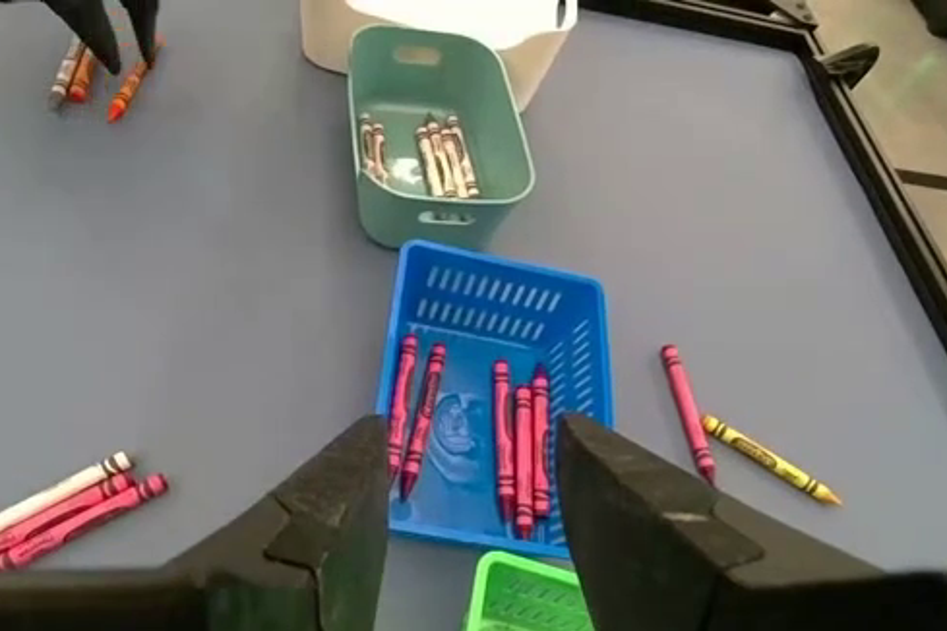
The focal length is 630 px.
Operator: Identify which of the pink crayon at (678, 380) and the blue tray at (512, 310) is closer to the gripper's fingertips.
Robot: the blue tray
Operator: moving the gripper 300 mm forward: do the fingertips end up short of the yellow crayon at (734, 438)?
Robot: no
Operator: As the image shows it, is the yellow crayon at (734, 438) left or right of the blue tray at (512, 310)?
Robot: right
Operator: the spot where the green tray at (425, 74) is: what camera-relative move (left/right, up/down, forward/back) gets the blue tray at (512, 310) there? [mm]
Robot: 48 mm to the left, 172 mm up and 86 mm forward
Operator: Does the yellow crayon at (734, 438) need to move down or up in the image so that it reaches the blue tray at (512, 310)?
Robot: up
